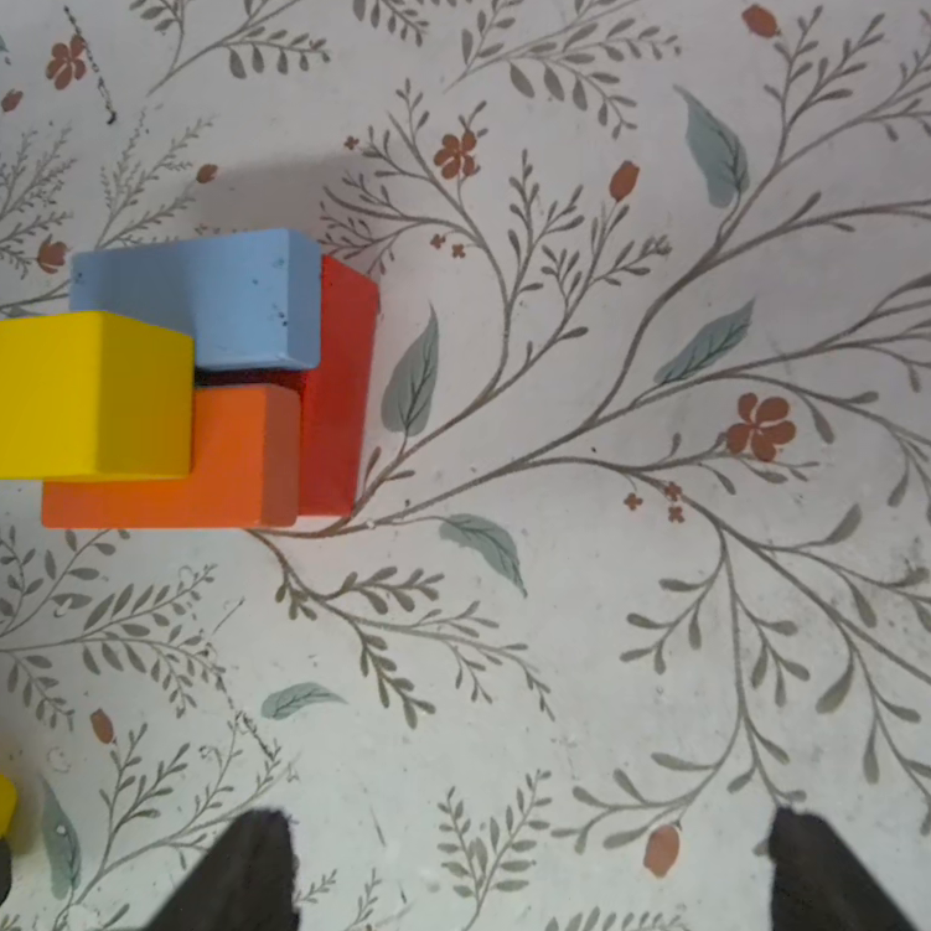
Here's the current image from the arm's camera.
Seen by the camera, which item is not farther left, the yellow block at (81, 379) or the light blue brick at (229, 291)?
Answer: the light blue brick
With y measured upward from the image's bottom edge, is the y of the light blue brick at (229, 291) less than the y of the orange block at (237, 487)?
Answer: no
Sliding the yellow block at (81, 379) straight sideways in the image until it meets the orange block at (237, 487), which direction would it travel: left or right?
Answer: right
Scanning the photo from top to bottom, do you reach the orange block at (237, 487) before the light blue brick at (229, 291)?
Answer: no
